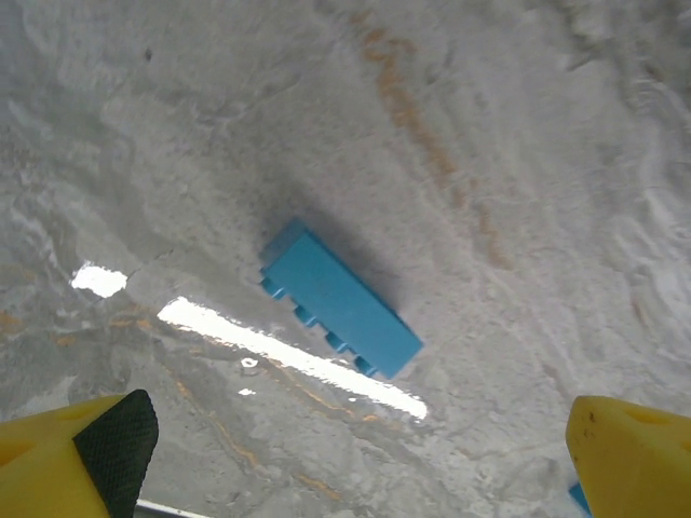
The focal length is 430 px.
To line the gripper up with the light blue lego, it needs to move 0.2 inches left.
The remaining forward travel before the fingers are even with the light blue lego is 2.3 inches.
